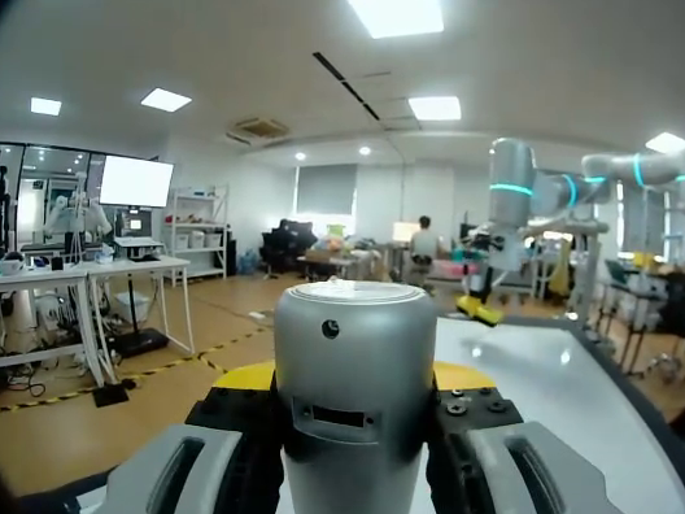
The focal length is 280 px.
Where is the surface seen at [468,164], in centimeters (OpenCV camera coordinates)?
(238.6, -175.4, 461.3)

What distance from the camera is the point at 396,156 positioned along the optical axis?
486.8 cm

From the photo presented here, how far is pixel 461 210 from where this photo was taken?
4741 mm

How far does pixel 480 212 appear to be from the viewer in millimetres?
4603

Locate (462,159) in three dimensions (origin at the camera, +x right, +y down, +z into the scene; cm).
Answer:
(222.5, -182.3, 455.1)

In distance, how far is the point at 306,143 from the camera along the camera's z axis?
4499 millimetres

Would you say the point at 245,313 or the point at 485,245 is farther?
the point at 245,313

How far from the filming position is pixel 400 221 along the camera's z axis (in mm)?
5166

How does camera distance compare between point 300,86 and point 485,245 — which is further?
point 300,86

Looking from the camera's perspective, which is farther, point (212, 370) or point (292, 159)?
point (292, 159)

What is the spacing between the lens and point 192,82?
2339 millimetres

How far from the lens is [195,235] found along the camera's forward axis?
13.619 feet

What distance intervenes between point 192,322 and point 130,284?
0.894 metres

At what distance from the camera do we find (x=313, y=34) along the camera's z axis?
1730 millimetres

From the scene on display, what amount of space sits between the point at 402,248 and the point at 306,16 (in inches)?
156.74

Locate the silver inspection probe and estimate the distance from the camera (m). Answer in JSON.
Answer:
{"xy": [357, 367], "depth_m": 0.070}

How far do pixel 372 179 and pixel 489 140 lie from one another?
2.463 meters

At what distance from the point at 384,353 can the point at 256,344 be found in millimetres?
2407
